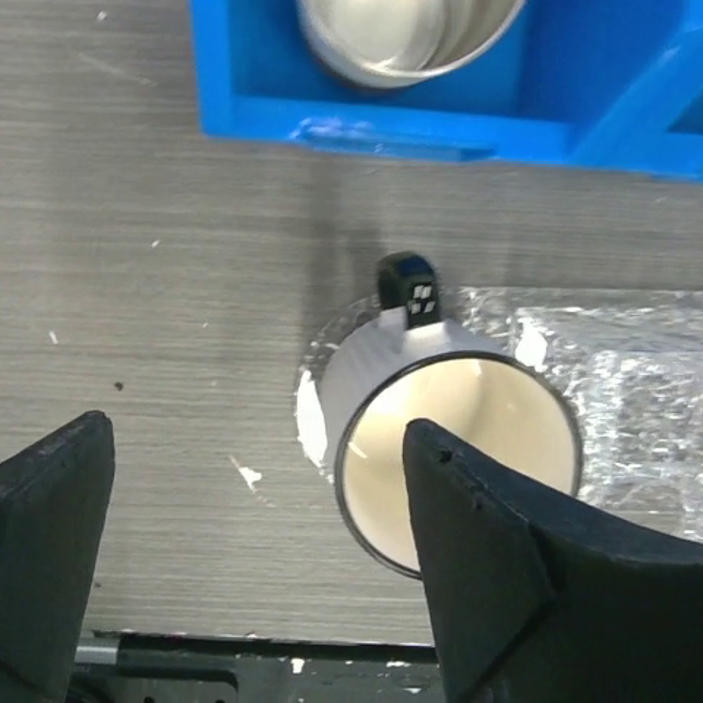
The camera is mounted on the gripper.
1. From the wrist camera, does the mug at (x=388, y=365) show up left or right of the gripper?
Right.
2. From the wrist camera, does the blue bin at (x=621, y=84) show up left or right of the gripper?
Right.
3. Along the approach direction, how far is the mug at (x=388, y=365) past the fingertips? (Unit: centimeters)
6 cm.
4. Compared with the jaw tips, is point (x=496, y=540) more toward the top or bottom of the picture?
Bottom.
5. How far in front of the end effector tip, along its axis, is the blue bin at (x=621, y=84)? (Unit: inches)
5 in.
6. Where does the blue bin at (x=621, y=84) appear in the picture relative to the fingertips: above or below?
Above.
